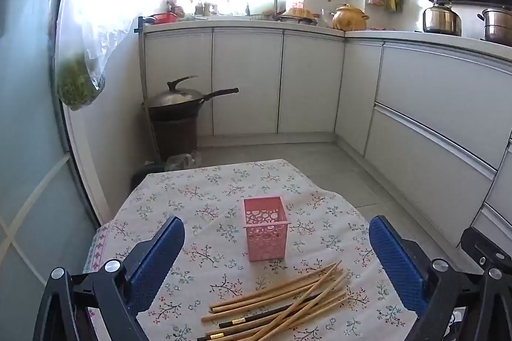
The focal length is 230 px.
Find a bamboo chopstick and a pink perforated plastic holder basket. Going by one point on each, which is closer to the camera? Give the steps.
Bamboo chopstick: at (278, 320), depth ≈ 27.6 cm
Pink perforated plastic holder basket: at (264, 214), depth ≈ 41.6 cm
Comparison: 27.6 < 41.6
Closer: bamboo chopstick
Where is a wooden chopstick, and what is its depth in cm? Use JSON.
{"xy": [318, 271], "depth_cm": 37.2}
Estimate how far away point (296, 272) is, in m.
0.37
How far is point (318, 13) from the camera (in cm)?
158.9
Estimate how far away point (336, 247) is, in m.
0.43
